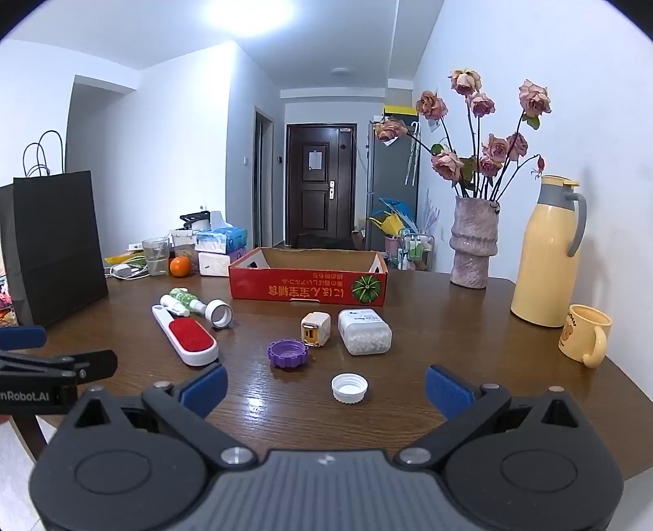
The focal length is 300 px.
<question>What's the camera depth reading for the spot at (462, 241)?</question>
<answer>It's 74 centimeters away.</answer>
<question>What's the camera depth reading for the spot at (154, 151)?</question>
<answer>It's 279 centimeters away.</answer>
<question>What's the camera depth reading for the spot at (374, 259)?</question>
<answer>It's 80 centimeters away.</answer>
